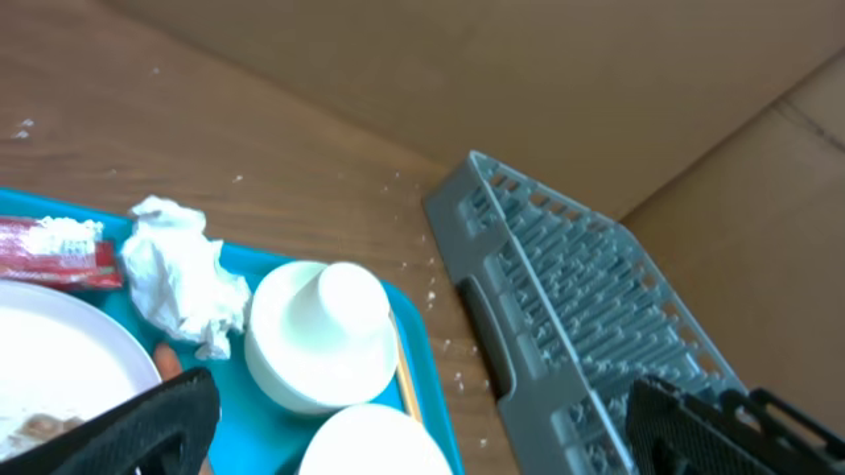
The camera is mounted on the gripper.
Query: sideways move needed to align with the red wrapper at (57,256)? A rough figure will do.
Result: 0.23 meters to the left.
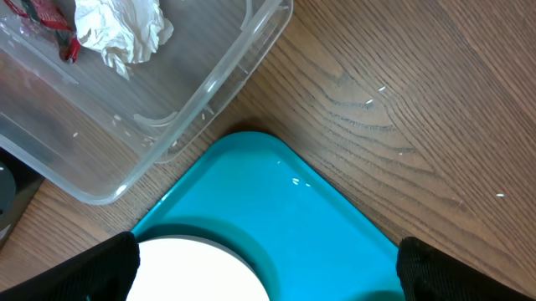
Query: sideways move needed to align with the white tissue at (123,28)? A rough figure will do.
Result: 0.10 meters to the left.
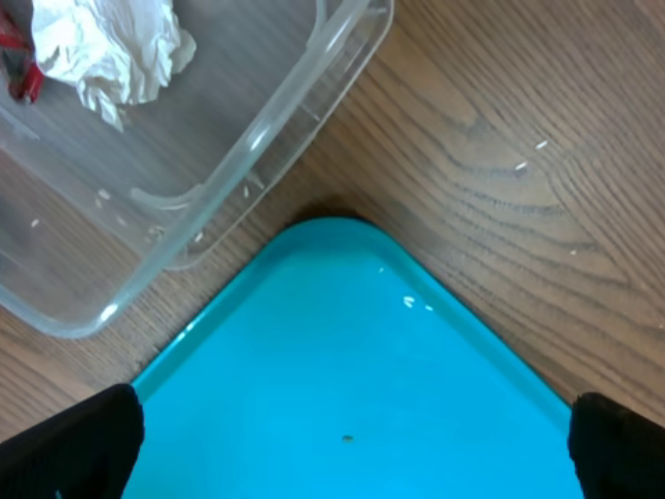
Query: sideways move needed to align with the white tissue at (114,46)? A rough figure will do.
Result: 0.10 meters to the left.
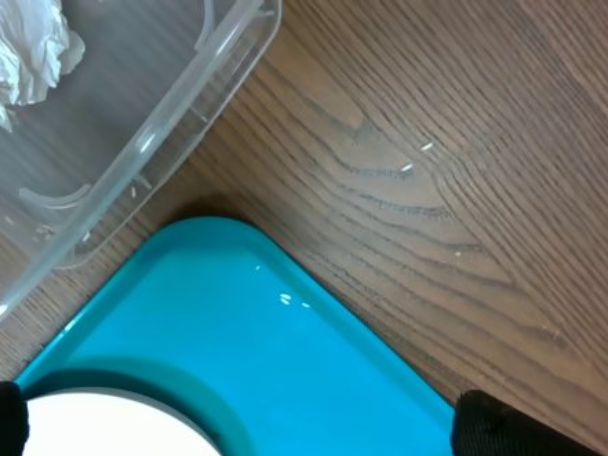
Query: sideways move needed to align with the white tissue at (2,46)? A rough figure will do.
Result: 0.10 meters to the left.
